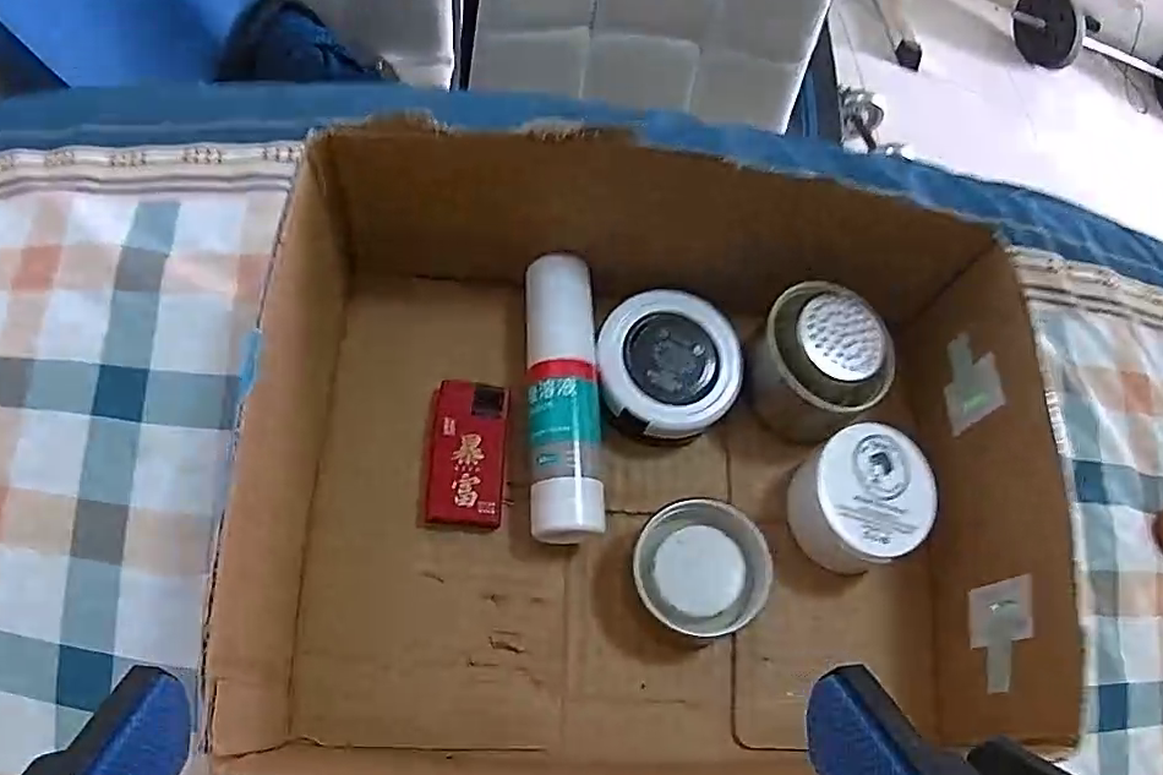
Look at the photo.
**Question:** Seen from the camera, is the motion left or right when the hand shifts sideways from where the black-lidded jar at pixel (670, 360) is to where the red pack is?
**Answer:** left

**Question:** Counting pixel columns from the left edge, does the black-lidded jar at pixel (670, 360) sit in a higher-numbered column than the red pack?
**Answer:** yes

**Question:** If a tool sweeps the perforated-lid jar at pixel (829, 342) rightward in the camera image, does the perforated-lid jar at pixel (829, 342) get closer to the white tube?
**Answer:** no

**Question:** Would the perforated-lid jar at pixel (829, 342) have to shift left in the image to move horizontally toward the white tube?
**Answer:** yes

**Question:** Which side, right or left, should the arm veer to deliberately nudge the open cardboard box at pixel (272, 378)?
**Answer:** left

